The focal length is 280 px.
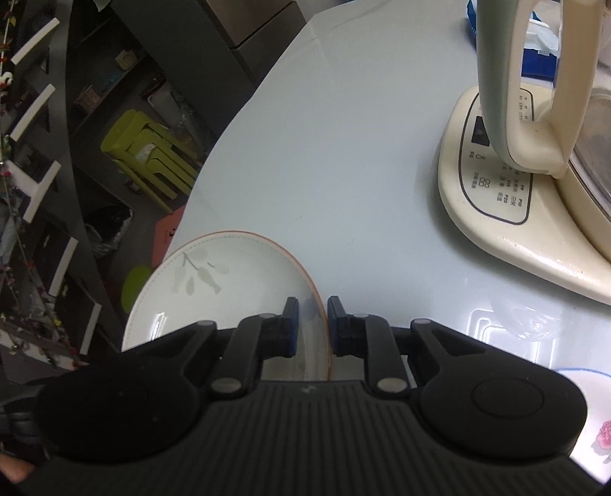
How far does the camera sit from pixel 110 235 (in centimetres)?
155.2

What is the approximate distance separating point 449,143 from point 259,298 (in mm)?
172

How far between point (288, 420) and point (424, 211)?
0.192 m

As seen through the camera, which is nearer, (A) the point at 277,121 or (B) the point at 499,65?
(B) the point at 499,65

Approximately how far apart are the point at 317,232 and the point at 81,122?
1.864 metres

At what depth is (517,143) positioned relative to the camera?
0.387 feet

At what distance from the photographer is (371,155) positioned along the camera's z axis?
0.830ft

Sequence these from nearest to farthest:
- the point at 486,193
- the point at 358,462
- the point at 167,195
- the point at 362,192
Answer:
the point at 358,462, the point at 486,193, the point at 362,192, the point at 167,195

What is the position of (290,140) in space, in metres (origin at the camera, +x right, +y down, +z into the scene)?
(-0.021, -0.106, 0.309)

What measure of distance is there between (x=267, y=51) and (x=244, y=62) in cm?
15.7

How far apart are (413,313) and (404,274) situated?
2.9 centimetres

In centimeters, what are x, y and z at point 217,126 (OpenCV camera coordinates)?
(-53.3, -62.6, 150.4)

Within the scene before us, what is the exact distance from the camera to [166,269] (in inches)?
7.67

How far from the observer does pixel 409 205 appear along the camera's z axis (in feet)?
0.700

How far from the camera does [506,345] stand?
0.442ft

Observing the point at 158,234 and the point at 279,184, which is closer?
the point at 279,184

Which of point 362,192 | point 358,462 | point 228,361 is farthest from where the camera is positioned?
point 362,192

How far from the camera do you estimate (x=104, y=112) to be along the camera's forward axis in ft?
4.964

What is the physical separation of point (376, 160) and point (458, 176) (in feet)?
0.313

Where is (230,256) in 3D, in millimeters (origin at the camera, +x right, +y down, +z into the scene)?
(-53, 15, 187)

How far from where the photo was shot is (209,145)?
1720 mm

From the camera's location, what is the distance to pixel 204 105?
1357 mm

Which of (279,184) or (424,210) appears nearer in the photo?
(424,210)
